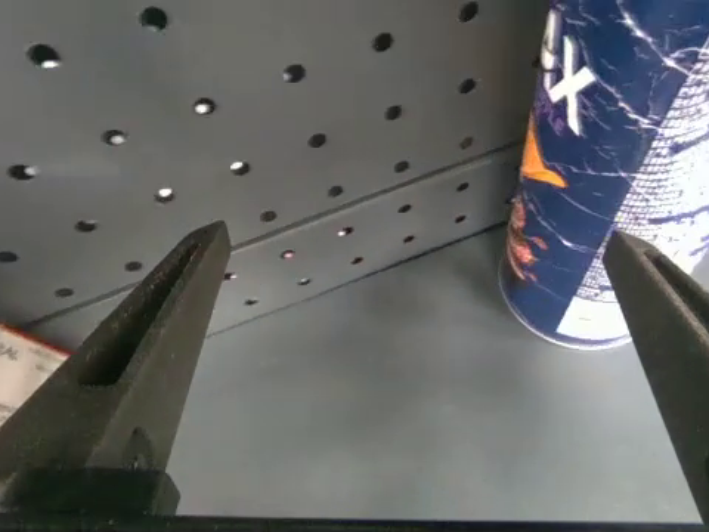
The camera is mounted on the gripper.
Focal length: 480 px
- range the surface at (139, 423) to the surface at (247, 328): 5.5 inches
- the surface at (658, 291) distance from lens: 3.8 inches
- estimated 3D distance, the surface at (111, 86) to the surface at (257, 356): 5.0 inches
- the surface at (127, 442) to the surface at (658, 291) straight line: 4.1 inches
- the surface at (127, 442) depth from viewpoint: 3.1 inches
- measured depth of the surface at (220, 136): 5.4 inches
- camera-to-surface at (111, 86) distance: 4.5 inches
